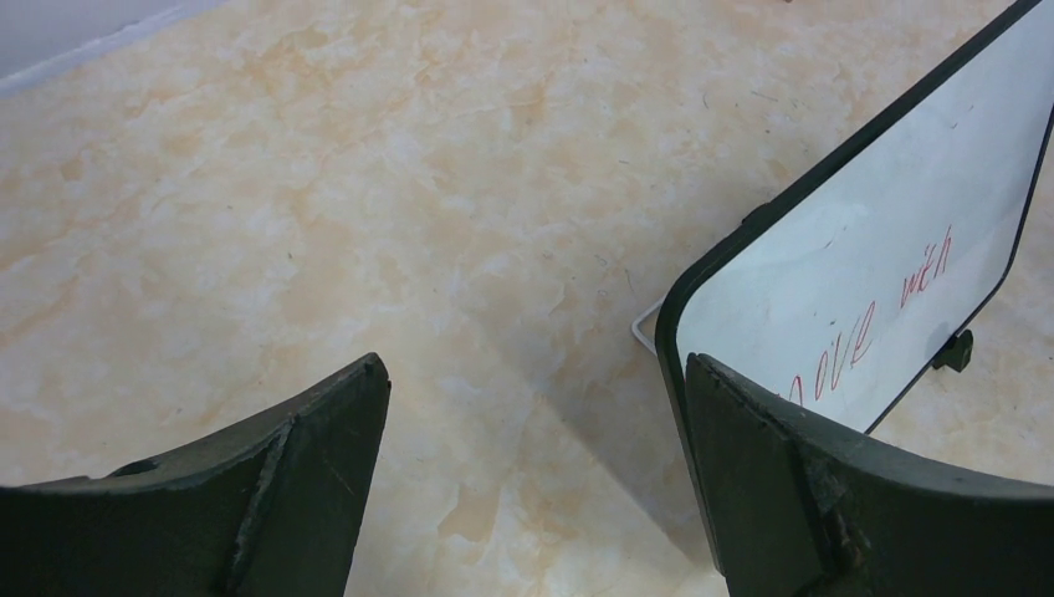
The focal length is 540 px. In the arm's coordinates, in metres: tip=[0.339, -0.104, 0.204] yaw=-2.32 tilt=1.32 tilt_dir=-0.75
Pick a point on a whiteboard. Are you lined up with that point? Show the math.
Whiteboard: at (824, 301)
Spot straight below the gripper: (530, 468)
Offset right in the picture ≈ 0.118 m
Offset up in the picture ≈ 0.046 m
Picture right, in the arm's axes = (cos(yaw), sin(yaw)) = (cos(-2.32), sin(-2.32)) = (-0.681, -0.732)
Picture up, in the arm's axes = (-sin(yaw), cos(yaw)) = (0.732, -0.681)
Move = offset right · picture right + offset up · picture up = 0.118 · (-0.681, -0.732) + 0.046 · (0.732, -0.681) = (-0.047, -0.118) m
Goal = tip + move = (0.339, -0.104) + (-0.047, -0.118) = (0.292, -0.222) m
Distance to move = √((-0.047)² + (-0.118)²) = 0.127 m
Lined up (within 0.02 m)? 0.127 ≥ 0.02, so no
